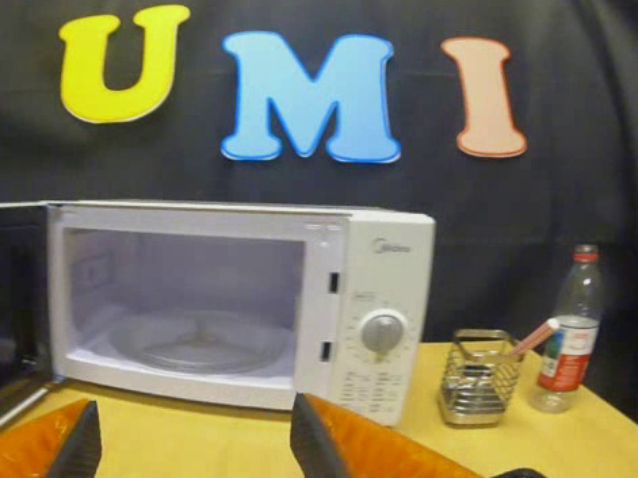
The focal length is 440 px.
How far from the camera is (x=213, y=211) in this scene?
1.249ft

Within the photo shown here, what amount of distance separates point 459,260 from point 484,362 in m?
0.412

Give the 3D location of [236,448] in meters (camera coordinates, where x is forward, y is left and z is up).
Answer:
(0.339, 0.060, -0.208)

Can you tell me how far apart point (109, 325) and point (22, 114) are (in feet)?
2.076

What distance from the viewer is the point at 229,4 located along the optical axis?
79.5 cm

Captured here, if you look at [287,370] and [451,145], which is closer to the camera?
[287,370]

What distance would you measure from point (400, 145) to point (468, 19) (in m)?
0.386

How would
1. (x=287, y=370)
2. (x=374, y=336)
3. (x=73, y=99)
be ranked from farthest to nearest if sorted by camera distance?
(x=73, y=99), (x=287, y=370), (x=374, y=336)

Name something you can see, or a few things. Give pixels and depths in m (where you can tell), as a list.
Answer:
- small metal wire holder (477, 377)
- plastic water bottle (568, 331)
- glass turntable (197, 345)
- white microwave (360, 294): 0.368 m

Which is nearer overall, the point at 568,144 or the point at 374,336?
the point at 374,336

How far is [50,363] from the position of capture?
374 mm

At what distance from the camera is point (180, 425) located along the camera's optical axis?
0.364 meters

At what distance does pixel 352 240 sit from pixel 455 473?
0.904 ft

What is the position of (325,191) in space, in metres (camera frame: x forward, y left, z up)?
(0.800, -0.014, 0.097)

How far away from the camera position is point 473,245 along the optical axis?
80.2 centimetres

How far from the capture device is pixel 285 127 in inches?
31.34

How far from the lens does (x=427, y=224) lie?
36.3 cm

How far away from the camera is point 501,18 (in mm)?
821
